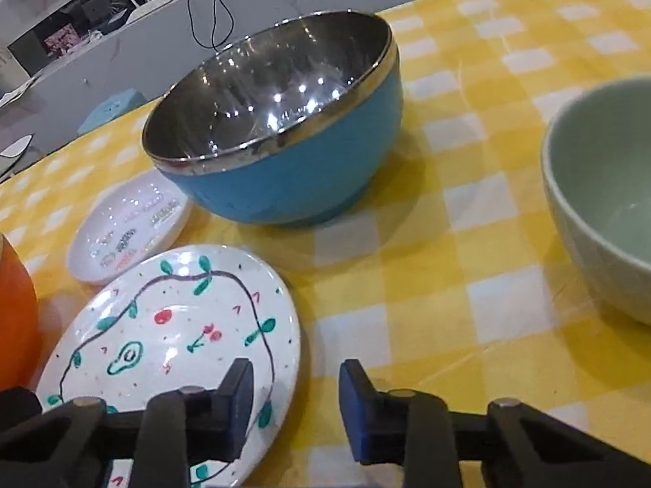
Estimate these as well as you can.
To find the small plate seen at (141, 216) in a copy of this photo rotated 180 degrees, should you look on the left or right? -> Right.
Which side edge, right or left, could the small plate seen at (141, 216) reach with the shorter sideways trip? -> Left.
